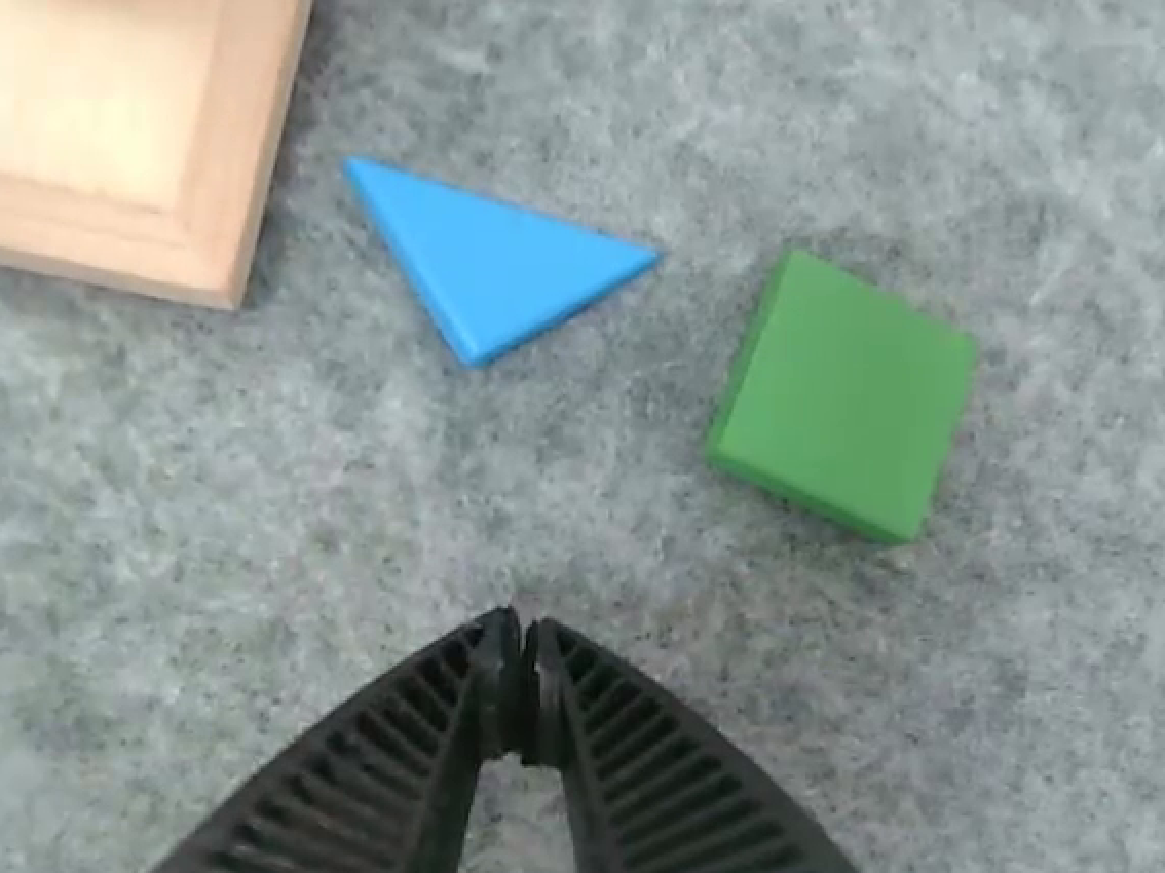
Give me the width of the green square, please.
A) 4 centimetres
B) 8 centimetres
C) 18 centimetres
A) 4 centimetres

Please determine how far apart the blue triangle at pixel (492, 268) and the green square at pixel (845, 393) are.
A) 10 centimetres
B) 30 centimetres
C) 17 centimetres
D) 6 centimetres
D) 6 centimetres

